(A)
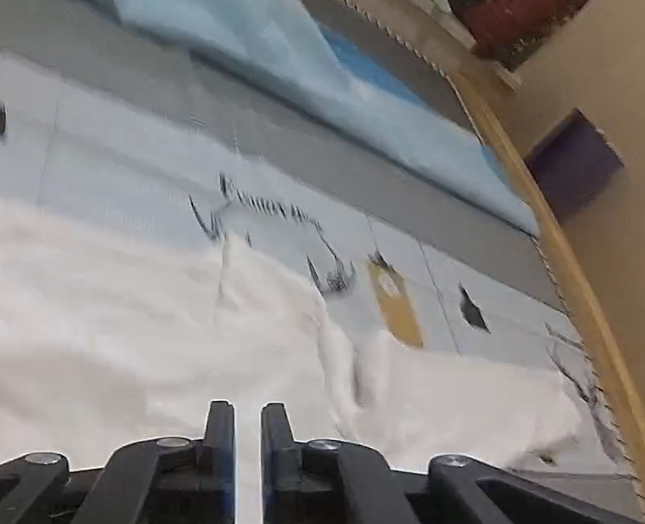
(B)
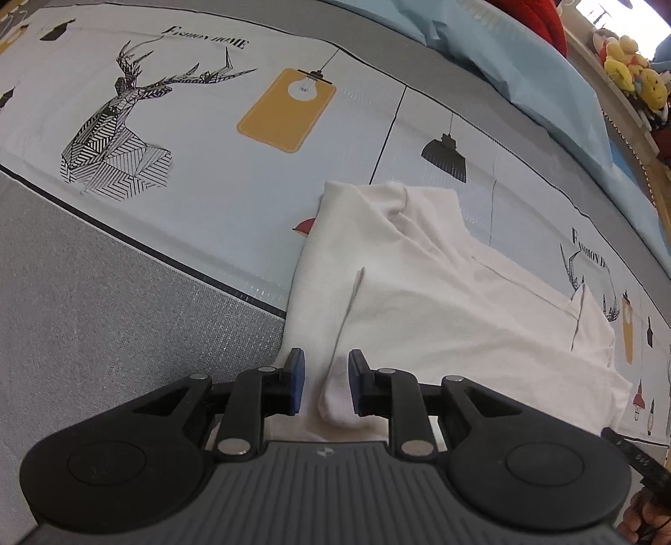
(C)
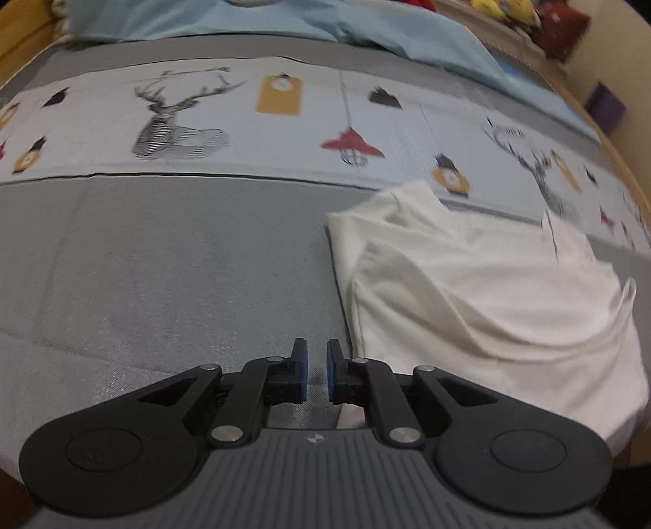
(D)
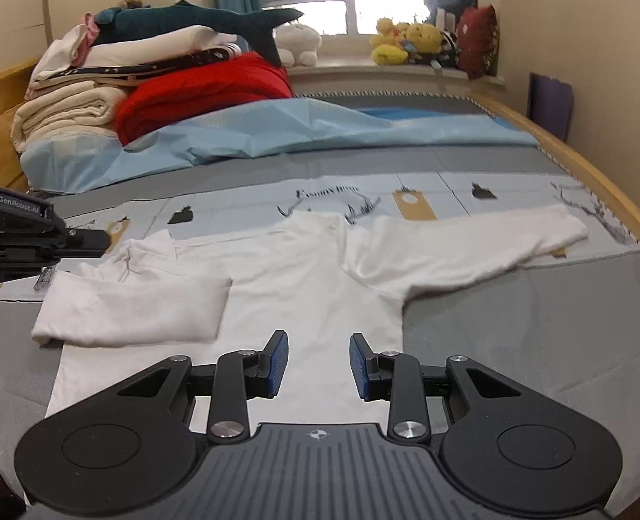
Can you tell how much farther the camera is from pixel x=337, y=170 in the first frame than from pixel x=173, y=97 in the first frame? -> Estimated 13.5cm.
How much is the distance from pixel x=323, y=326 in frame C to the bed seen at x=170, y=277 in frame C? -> About 13.2cm.
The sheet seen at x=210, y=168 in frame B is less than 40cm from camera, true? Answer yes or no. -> Yes.
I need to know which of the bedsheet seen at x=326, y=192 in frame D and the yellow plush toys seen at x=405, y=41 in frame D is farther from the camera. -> The yellow plush toys is more distant.
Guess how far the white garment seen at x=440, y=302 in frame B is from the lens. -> It's 19.8cm away.
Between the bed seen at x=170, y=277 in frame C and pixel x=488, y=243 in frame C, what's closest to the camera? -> The bed seen at x=170, y=277 in frame C is closer.
